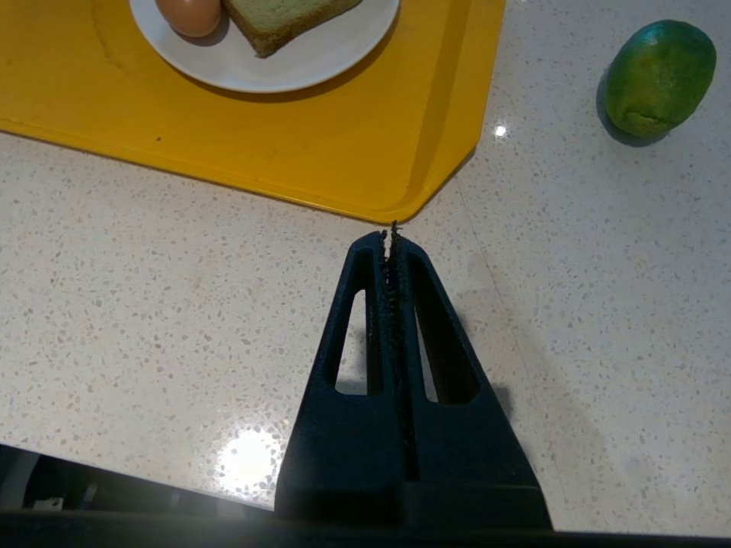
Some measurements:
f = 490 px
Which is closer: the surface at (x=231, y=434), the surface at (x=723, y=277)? surface at (x=231, y=434)
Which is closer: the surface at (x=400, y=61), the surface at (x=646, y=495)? surface at (x=646, y=495)
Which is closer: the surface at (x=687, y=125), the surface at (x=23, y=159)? surface at (x=23, y=159)
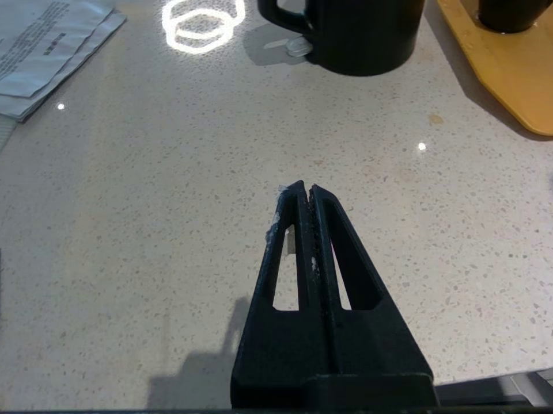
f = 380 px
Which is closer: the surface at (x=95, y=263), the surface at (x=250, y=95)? surface at (x=95, y=263)
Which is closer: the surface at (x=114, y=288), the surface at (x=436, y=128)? surface at (x=114, y=288)
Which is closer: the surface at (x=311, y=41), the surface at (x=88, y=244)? surface at (x=88, y=244)
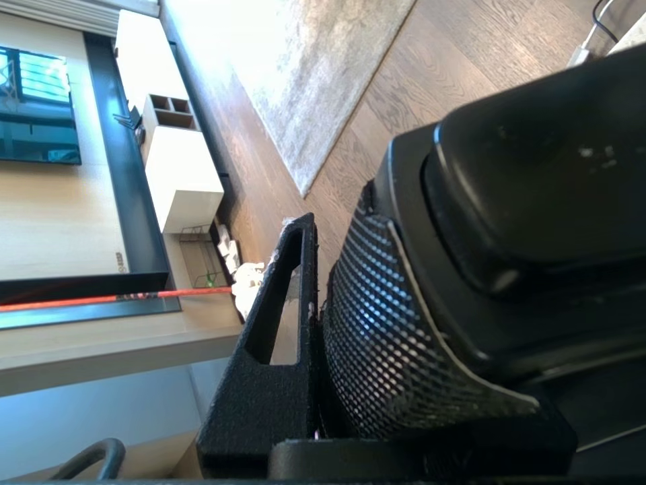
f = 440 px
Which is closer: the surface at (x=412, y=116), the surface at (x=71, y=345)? surface at (x=412, y=116)
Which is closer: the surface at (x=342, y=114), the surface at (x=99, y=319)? surface at (x=342, y=114)
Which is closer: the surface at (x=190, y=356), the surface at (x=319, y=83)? surface at (x=319, y=83)
